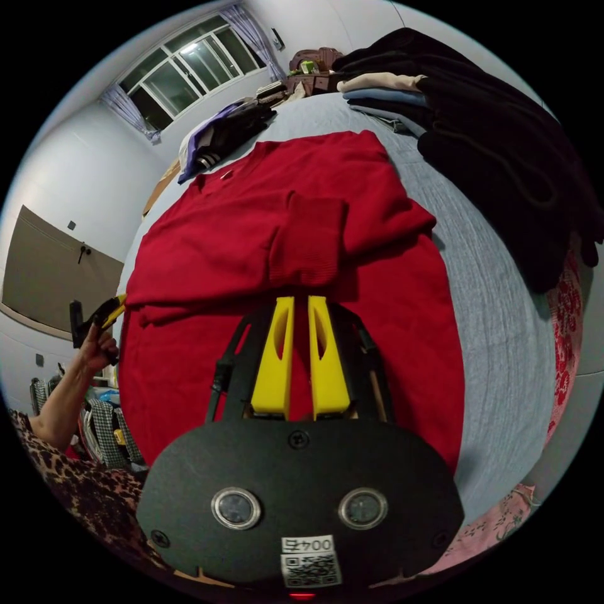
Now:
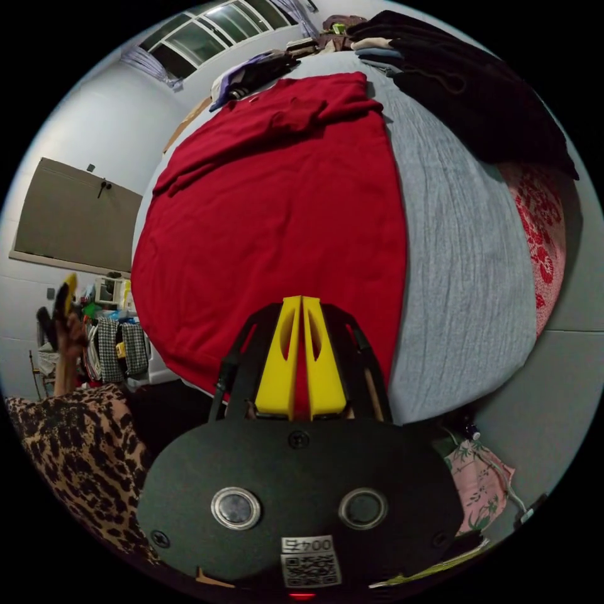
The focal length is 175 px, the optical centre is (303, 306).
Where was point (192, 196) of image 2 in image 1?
[169, 350]
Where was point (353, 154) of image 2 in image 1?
[408, 350]
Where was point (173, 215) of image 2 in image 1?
[153, 365]
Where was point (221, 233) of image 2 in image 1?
hidden
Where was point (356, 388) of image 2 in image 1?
on the gripper
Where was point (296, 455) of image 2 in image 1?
on the gripper
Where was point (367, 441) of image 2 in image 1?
on the gripper
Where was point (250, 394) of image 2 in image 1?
on the gripper
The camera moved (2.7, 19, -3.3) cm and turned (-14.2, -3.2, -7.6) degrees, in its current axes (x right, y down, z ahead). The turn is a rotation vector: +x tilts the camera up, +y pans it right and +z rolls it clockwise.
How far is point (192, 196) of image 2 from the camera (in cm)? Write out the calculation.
Match in image 1: (169, 350)
Lens distortion: too large to triangulate
Estimated depth: about 25.0 cm
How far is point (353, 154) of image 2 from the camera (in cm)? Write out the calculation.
Match in image 1: (408, 350)
Lens distortion: too large to triangulate
Estimated depth: about 15.2 cm
